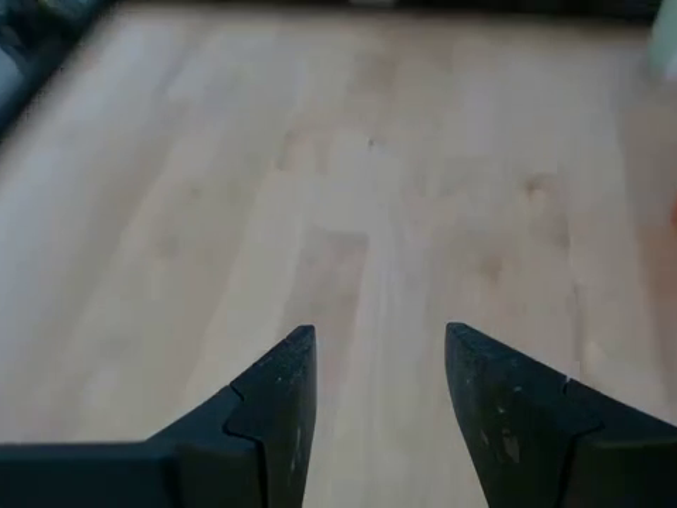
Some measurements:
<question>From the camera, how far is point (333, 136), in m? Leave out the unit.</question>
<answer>0.389</answer>
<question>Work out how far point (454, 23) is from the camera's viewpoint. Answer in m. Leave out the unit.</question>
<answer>0.465</answer>
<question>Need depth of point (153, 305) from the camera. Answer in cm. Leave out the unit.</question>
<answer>31.2</answer>
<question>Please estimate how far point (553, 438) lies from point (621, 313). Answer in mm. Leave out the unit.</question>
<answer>271</answer>
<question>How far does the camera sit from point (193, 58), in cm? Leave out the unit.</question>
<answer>46.1</answer>
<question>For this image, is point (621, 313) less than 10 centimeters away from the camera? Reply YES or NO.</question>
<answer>NO</answer>
